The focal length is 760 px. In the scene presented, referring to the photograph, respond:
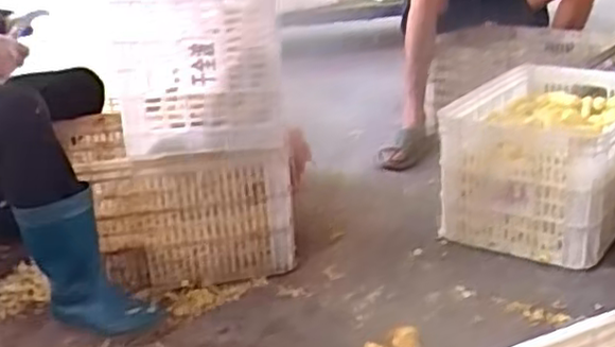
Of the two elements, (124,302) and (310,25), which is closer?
(124,302)

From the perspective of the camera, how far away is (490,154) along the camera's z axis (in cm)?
155.5

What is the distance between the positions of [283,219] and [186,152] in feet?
0.833

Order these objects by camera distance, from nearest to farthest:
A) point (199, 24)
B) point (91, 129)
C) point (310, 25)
1. point (199, 24)
2. point (91, 129)
3. point (310, 25)

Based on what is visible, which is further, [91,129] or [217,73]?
[91,129]

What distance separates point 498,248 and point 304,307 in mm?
430

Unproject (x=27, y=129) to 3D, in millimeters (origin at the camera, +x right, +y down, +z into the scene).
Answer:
(-461, -72, 1266)

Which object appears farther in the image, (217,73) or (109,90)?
(109,90)

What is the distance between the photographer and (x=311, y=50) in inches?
113.43

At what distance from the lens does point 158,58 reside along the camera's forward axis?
1.337 metres

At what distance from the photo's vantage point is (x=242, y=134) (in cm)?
143.7

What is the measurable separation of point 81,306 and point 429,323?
63.4 centimetres

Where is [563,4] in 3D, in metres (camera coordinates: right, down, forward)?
(0.779, -0.513, 2.305)

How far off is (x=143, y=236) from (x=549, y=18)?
155.6 cm

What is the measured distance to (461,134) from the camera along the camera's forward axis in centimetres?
157.8

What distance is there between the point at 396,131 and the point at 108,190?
3.468ft

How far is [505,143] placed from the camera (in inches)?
61.60

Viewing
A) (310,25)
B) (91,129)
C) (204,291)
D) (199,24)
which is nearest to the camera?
(199,24)

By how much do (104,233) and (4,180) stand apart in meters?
0.222

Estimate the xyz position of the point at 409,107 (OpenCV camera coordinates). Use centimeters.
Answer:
(30.6, -19.7, 227.6)

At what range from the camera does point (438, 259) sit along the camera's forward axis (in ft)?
5.159

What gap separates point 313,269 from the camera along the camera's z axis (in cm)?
157.7

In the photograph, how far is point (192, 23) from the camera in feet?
4.155
